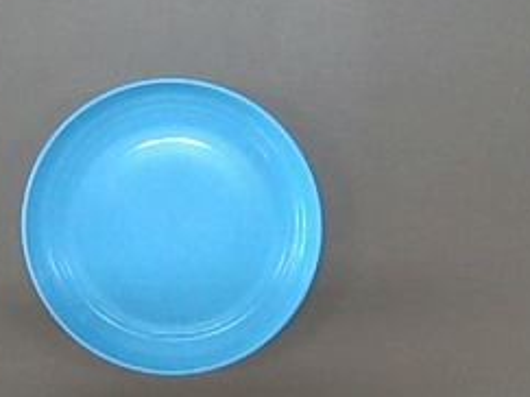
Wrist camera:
Tell me the width of the blue plate in the real world.
Answer:
Approximately 19.7 cm
